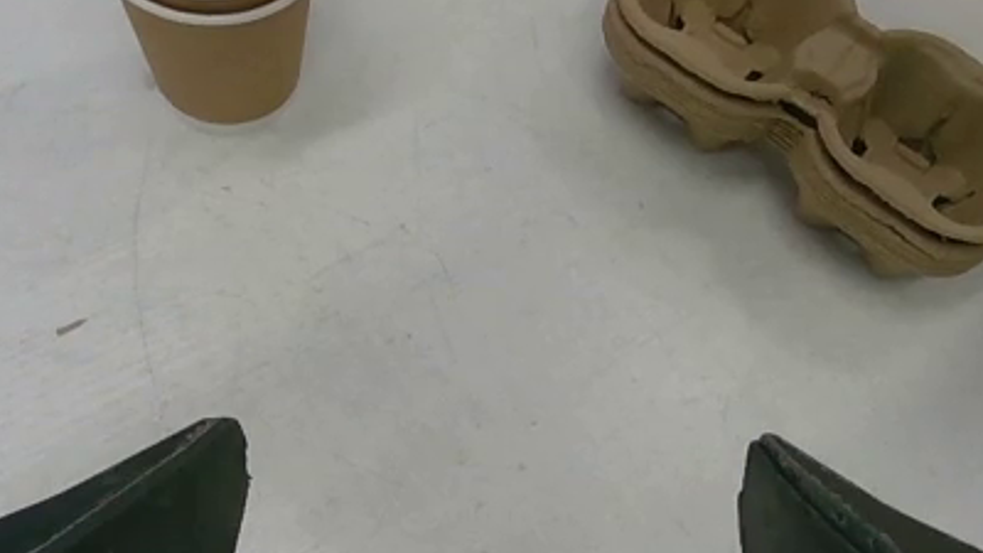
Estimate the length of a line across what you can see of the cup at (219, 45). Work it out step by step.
Physical size ~ 6.5 cm
Opposite edges: (144, 51), (303, 39)
Size in pixels = sqrt((303 - 144)**2 + (51 - 39)**2) = 159 px
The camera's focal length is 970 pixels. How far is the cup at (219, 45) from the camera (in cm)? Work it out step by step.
Distance from the camera = focal length * physical size / size in pixels = 970 * 6.5 / 159 = 39.7 cm
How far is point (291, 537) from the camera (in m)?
0.375
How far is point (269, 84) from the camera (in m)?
0.422
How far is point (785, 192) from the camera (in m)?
0.485
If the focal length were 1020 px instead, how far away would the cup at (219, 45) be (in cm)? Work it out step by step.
Distance from the camera = focal length * physical size / size in pixels = 1020 * 6.5 / 159 = 41.7 cm
